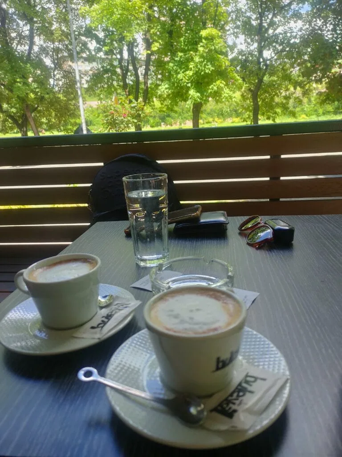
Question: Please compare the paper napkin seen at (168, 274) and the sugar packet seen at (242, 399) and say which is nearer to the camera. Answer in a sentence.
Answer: When the paper napkin seen at (168, 274) and the sugar packet seen at (242, 399) are compared by distance to the camera, the closer is the sugar packet.

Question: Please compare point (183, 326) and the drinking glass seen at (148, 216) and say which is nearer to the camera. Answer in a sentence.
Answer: When point (183, 326) and the drinking glass seen at (148, 216) are compared by distance to the camera, the closer is point (183, 326).

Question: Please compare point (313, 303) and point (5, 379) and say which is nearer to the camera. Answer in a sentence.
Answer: When point (313, 303) and point (5, 379) are compared by distance to the camera, the closer is point (5, 379).

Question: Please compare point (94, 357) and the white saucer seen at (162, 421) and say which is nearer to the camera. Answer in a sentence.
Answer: When point (94, 357) and the white saucer seen at (162, 421) are compared by distance to the camera, the closer is the white saucer seen at (162, 421).

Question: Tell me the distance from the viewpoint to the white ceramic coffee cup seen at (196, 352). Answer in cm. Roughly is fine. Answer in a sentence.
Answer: The camera is separated from the white ceramic coffee cup seen at (196, 352) by 31 centimetres.

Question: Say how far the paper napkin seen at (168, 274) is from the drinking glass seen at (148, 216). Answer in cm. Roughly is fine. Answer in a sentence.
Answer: From the paper napkin seen at (168, 274) to the drinking glass seen at (148, 216) it is 16 centimetres.

